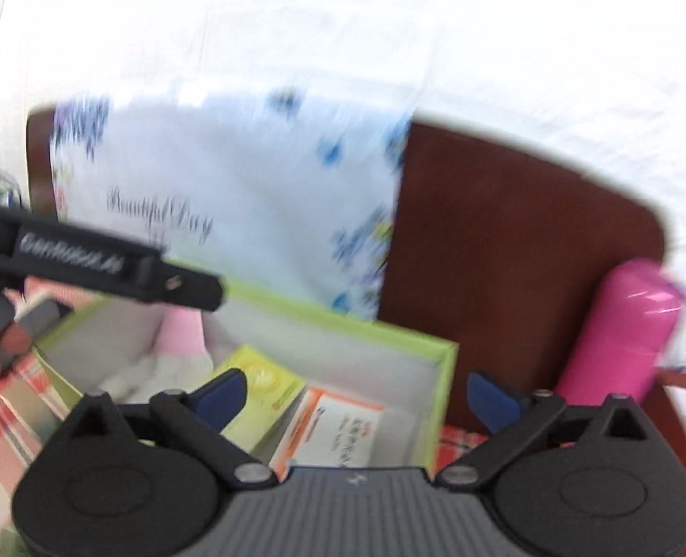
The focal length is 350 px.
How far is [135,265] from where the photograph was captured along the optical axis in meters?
0.110

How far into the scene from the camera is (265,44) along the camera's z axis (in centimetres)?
23.2

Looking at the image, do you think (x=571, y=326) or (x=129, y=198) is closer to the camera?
(x=571, y=326)

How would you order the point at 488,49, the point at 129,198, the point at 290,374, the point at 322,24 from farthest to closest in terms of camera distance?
the point at 129,198 > the point at 290,374 > the point at 322,24 > the point at 488,49

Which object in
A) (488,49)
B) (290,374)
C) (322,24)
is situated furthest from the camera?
(290,374)

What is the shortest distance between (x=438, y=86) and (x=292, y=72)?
11.0cm

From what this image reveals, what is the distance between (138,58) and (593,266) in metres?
0.452

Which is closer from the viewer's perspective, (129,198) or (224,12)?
(224,12)

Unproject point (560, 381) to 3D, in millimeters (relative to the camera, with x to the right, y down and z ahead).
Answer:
(161, 76, 218)

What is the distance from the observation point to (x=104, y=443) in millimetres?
54

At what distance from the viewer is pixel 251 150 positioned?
0.814 ft

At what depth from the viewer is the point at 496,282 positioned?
0.229 metres

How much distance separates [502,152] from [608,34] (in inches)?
5.30

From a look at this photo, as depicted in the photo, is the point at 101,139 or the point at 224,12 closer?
the point at 224,12

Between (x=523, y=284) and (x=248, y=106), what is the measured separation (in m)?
0.237

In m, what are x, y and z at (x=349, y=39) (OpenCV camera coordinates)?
(0.003, -0.174, 0.213)

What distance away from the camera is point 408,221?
233mm

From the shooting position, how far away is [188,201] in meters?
0.285

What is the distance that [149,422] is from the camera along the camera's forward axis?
0.254 feet

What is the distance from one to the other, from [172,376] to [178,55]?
293 millimetres

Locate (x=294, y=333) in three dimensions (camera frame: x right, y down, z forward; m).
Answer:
(-0.039, 0.043, 0.275)

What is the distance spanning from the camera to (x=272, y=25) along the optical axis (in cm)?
22.3

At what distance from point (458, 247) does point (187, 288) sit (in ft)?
0.565
